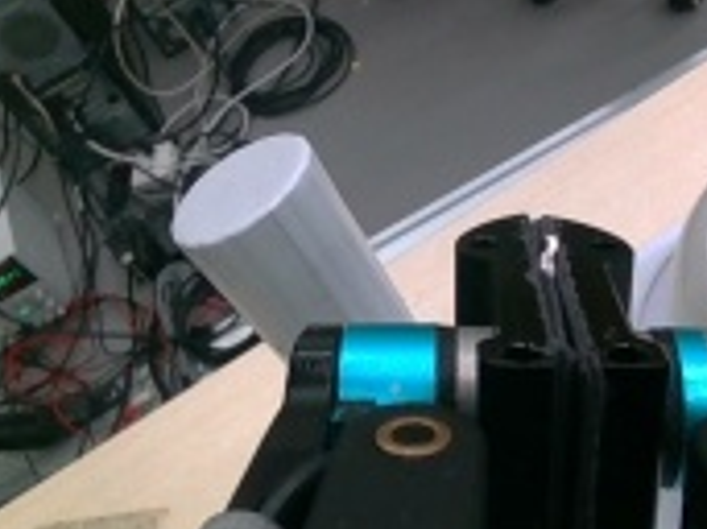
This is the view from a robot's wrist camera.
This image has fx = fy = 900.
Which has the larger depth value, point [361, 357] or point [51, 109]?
Point [51, 109] is the more distant one.

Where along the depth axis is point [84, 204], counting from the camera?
Somewhere near 1.52 m.

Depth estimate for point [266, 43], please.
1.60 m.

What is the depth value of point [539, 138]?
That's 1.30 m.

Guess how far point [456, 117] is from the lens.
It's about 1.37 m away.

